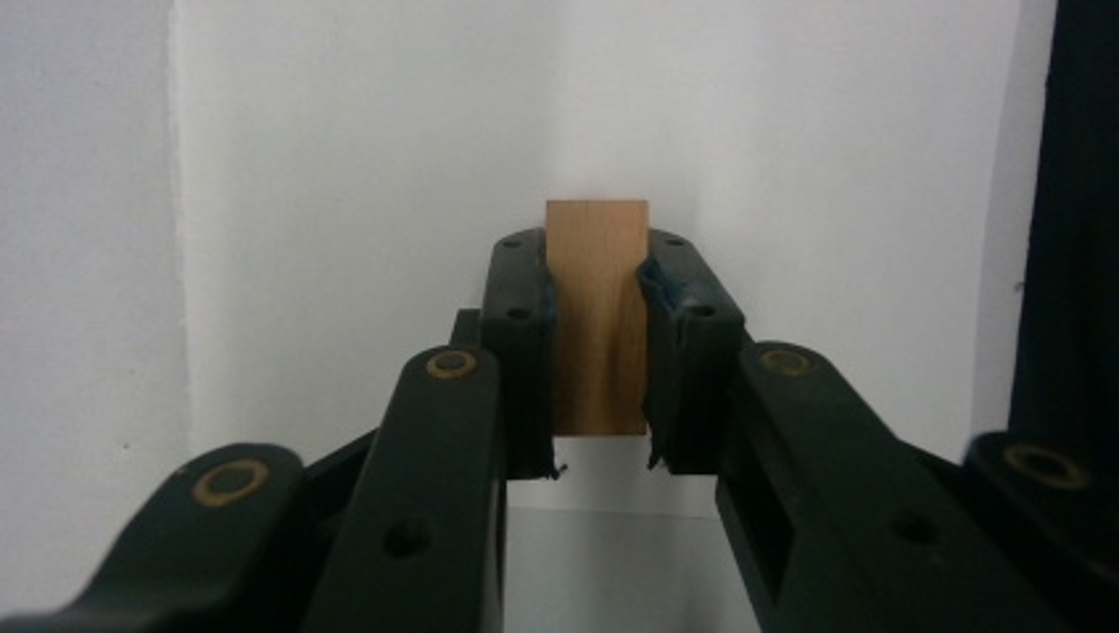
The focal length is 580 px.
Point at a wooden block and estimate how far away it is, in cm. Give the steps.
Position in the image: (595, 230)
Edges: (597, 201), (597, 433)
Apparent size = 433 - 201 = 232 px
Physical size: about 3.3 cm
Depth = focal length * physical size / apparent size = 580 * 3.3 / 232 = 8.2 cm
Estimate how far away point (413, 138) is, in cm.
10.5
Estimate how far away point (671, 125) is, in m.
0.104
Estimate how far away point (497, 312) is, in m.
0.065
